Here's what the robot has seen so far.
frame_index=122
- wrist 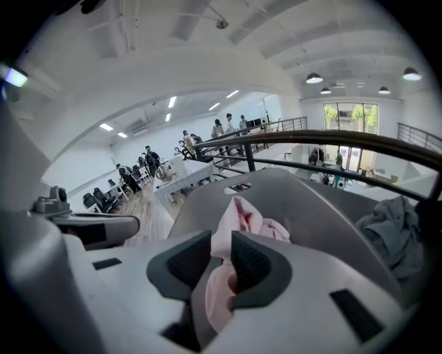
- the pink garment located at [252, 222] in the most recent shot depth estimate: 9.5 inches
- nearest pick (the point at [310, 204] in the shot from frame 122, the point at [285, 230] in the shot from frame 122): the point at [310, 204] in the shot from frame 122
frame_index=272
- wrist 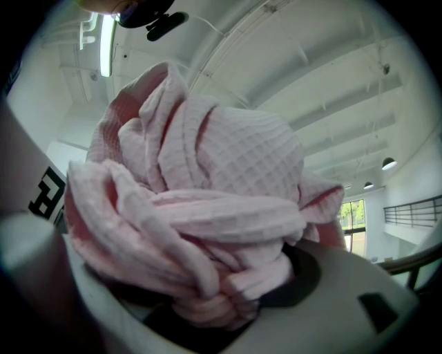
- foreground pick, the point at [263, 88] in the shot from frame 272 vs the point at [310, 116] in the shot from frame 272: the point at [263, 88] in the shot from frame 272
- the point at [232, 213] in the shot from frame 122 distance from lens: 9.8 inches
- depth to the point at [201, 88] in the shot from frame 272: 59.1 inches
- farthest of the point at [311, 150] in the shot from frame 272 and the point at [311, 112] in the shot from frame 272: the point at [311, 150] in the shot from frame 272
